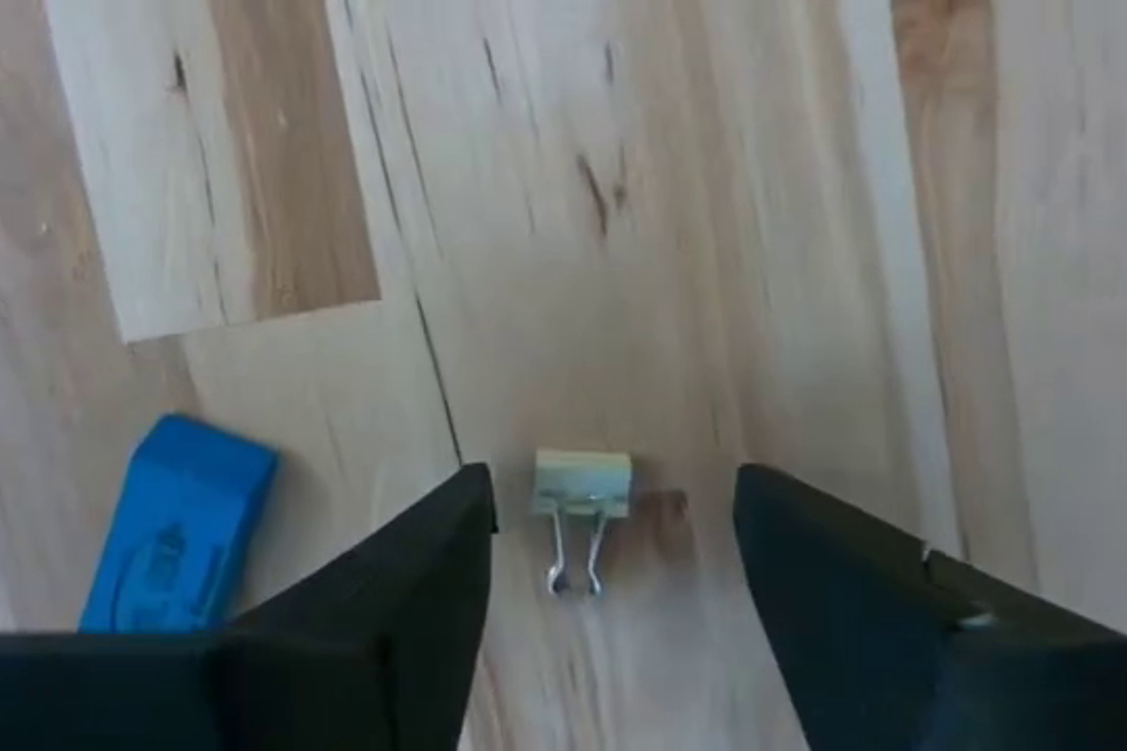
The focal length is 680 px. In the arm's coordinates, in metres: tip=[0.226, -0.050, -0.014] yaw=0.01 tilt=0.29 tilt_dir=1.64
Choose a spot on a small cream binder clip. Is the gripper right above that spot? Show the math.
Small cream binder clip: pixel (579, 495)
Where the gripper would land: (627, 497)
Gap right in the image ≈ -0.008 m
Gap up in the image ≈ 0.000 m
Image right, in the arm's axes = (cos(yaw), sin(yaw)) = (cos(0.01), sin(0.01)) = (1.000, 0.010)
Image up, in the arm's axes = (-sin(yaw), cos(yaw)) = (-0.010, 1.000)
Move = gap right × image right + gap up × image up = -0.008 × (1.000, 0.010) + 0.000 × (-0.010, 1.000) = (-0.008, 0.000) m
New position = tip + move = (0.226, -0.050) + (-0.008, 0.000) = (0.218, -0.050) m
Distance to move = √((-0.008)² + 0.000²) = 0.008 m
Lined up (within 0.02 m)? 0.008 < 0.02, so yes
